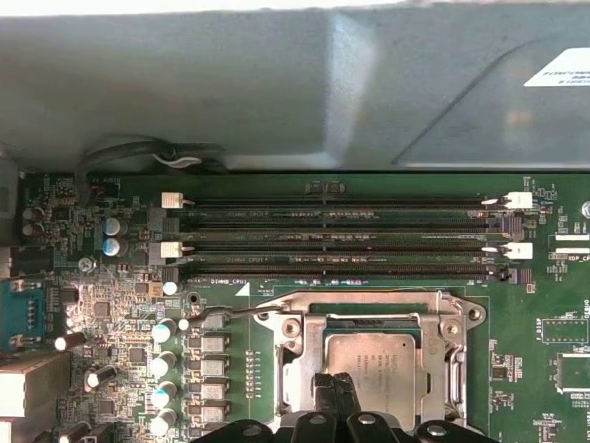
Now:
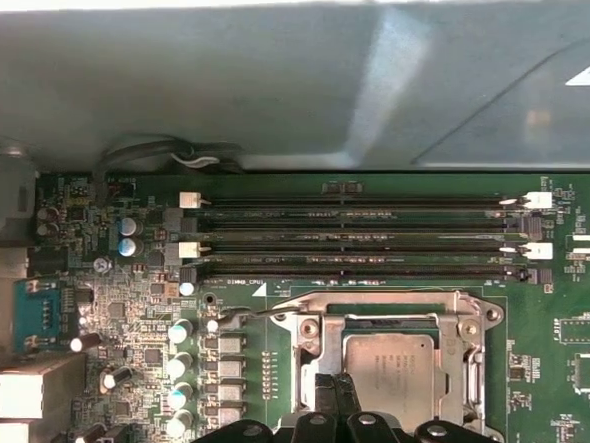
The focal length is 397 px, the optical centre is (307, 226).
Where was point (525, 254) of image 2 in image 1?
[506, 254]
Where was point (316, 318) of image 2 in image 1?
[298, 317]
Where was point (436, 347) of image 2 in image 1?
[418, 346]
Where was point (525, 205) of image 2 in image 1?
[506, 205]
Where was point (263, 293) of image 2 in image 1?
[246, 293]
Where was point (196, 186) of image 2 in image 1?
[180, 186]
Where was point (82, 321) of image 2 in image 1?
[67, 320]
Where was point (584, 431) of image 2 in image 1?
[566, 430]
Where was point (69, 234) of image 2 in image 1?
[54, 234]
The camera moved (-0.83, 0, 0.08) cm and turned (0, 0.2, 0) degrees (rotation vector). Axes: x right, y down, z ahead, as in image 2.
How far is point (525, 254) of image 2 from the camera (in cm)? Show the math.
Match in image 1: (506, 254)
Lens distortion: small
Corrected for the turn = (506, 254) rotated by (0, -0.2, 0) degrees = (504, 254)
Disparity in x = 504 − 525 = -21 px
Pixels from centre = 504 − 307 = 197 px
Depth = (focal length × move right − pixels from centre × move ahead) / disparity = (397 × (-0.83) − 197 × 0.08) / (-21) = (-329.51 − 15.76) / (-21) = -345.27 / (-21) = 16.4 cm
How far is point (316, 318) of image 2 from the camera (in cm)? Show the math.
Match in image 1: (298, 317)
Lens distortion: small
Corrected for the turn = (298, 317) rotated by (0, -0.2, 0) degrees = (297, 317)
Disparity in x = 297 − 316 = -19 px
Pixels from centre = 297 − 307 = -10 px
Depth = (focal length × move right − pixels from centre × move ahead) / disparity = (397 × (-0.83) − (-10) × 0.08) / (-19) = (-329.51 − (-0.8)) / (-19) = -328.71 / (-19) = 17.3 cm
